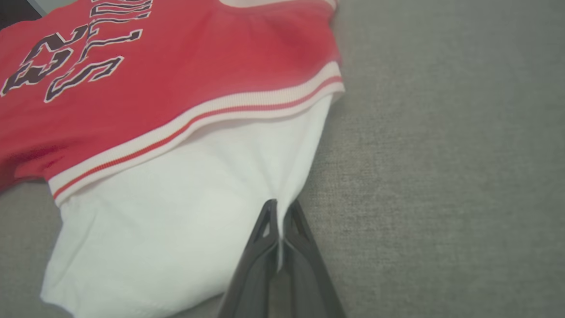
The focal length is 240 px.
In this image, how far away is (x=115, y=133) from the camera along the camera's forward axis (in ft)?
0.440

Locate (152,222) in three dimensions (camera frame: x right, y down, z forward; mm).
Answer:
(-60, 29, 107)

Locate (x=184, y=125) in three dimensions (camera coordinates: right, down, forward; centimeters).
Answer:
(-5.2, -1.8, 12.9)

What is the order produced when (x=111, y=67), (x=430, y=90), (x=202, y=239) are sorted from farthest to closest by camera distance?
(x=111, y=67) → (x=430, y=90) → (x=202, y=239)

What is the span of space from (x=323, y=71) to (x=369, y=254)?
0.303 ft

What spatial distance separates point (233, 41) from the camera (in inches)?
6.42

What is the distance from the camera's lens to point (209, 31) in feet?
0.576

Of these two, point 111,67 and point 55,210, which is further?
point 111,67

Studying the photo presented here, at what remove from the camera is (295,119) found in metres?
0.124

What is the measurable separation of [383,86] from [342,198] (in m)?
0.063

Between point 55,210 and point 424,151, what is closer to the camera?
point 424,151

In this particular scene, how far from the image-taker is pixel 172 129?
0.130 metres

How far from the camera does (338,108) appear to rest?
12.3 cm

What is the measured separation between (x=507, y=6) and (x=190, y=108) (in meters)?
0.188

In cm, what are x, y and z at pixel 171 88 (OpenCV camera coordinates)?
(-6.8, -4.3, 15.0)

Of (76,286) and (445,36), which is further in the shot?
(445,36)

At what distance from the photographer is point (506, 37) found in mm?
126

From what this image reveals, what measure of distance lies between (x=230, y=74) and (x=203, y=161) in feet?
0.188

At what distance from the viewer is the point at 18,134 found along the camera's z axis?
0.145 m

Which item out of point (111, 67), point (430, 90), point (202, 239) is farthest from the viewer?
point (111, 67)

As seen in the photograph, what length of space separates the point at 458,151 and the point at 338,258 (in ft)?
0.222

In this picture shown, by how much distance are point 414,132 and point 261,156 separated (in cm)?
7.0

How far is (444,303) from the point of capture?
0.256 ft
